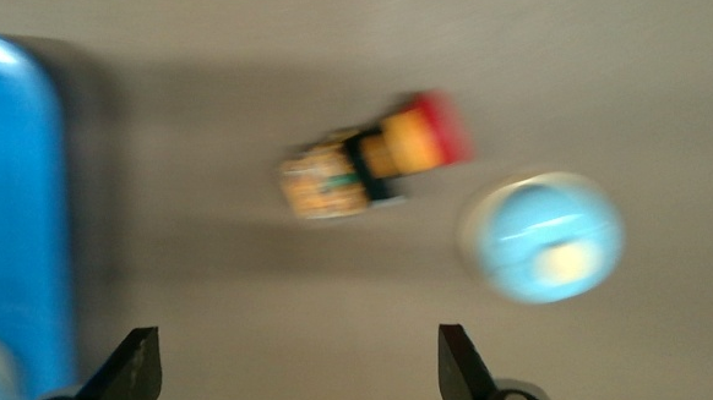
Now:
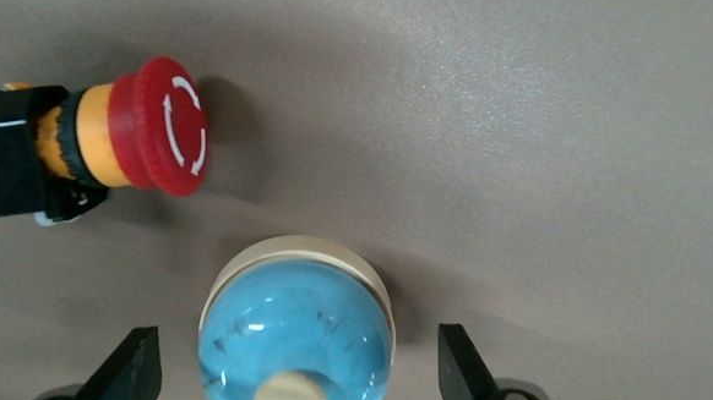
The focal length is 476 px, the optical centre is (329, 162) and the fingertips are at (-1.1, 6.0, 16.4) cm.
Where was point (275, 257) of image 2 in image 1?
[514, 187]
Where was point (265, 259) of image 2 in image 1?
[508, 190]
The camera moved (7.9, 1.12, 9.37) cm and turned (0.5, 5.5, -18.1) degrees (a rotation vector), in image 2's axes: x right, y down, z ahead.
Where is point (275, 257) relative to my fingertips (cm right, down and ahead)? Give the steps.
In image 1: (514, 187)
Lens distortion: small
With the camera's turn undone = (514, 187) rotated by (-0.5, -5.5, 18.1) degrees = (447, 238)
Shift in x = 447 − 275 = 172 px
Pixels from centre = 447 − 329 = 118 px
Depth = (focal length × move right − pixels from centre × move ahead) / shift = (476 × 7.9 − 118 × 9.37) / 172 = (3760.4 − 1105.66) / 172 = 2654.74 / 172 = 15.4 cm
Right of the camera = (x − centre x) × depth / focal length = (275 − 329) × 15.4 / 476 = -1.7 cm
Down from the camera = (y − centre y) × depth / focal length = (257 − 162) × 15.4 / 476 = 3.1 cm
Offset = (right, down, depth) − fingertips = (-1.7, 3.1, 15.4) − (-1.1, 6.0, 16.4) = (-0.6, -2.9, -1.0) cm
Between the fingers? no
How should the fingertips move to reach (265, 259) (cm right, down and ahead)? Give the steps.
In image 1: (508, 190)
Lens distortion: small
With the camera's turn undone = (508, 190) rotated by (-0.5, -5.5, 18.1) degrees = (441, 239)
Shift in x = 441 − 265 = 176 px
Pixels from centre = 441 − 329 = 112 px
Depth = (focal length × move right − pixels from centre × move ahead) / shift = (476 × 7.9 − 112 × 9.37) / 176 = (3760.4 − 1049.44) / 176 = 2710.96 / 176 = 15.4 cm
Right of the camera = (x − centre x) × depth / focal length = (265 − 329) × 15.4 / 476 = -2.1 cm
Down from the camera = (y − centre y) × depth / focal length = (259 − 162) × 15.4 / 476 = 3.1 cm
Offset = (right, down, depth) − fingertips = (-2.1, 3.1, 15.4) − (-1.1, 6.0, 16.4) = (-1.0, -2.9, -1.0) cm
Between the fingers? no
